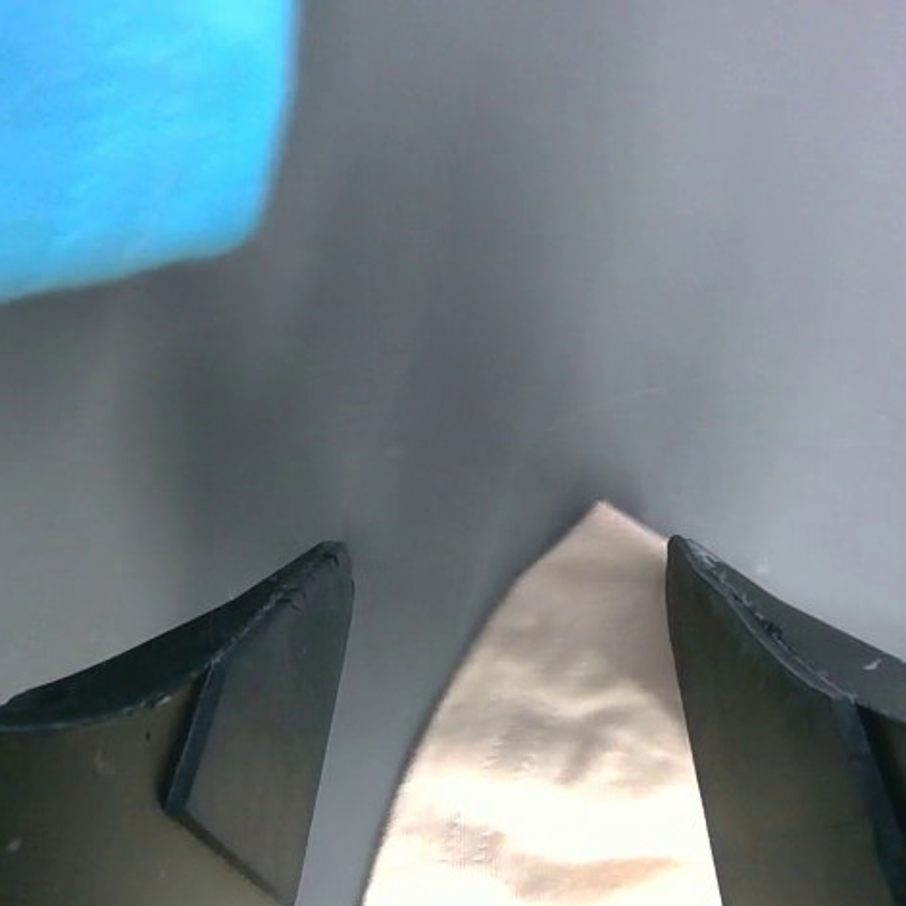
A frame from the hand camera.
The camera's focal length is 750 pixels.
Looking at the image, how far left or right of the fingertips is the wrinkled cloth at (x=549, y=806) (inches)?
right 0.4 in
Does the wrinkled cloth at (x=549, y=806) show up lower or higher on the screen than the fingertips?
lower
